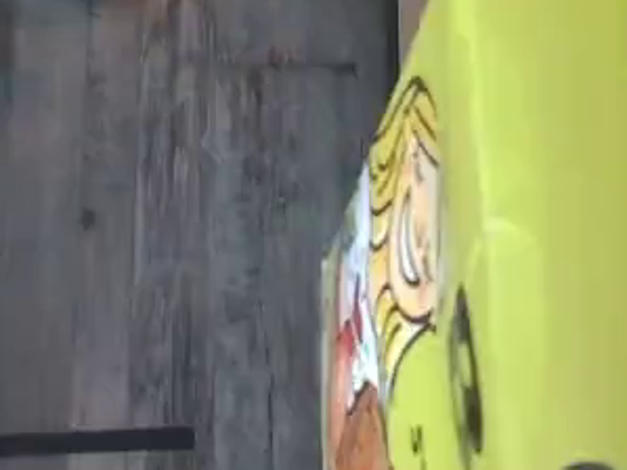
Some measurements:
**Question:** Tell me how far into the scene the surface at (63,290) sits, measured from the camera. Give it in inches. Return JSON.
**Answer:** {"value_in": 43.0}

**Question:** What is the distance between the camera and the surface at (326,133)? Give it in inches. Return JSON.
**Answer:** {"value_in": 45.7}

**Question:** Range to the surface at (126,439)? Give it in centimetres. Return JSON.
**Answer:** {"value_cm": 105.0}

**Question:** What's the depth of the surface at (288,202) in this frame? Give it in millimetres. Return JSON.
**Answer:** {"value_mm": 1135}

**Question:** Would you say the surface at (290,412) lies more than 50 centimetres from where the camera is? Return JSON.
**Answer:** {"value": true}

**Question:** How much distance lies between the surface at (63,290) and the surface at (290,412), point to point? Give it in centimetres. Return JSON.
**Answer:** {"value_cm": 22.2}

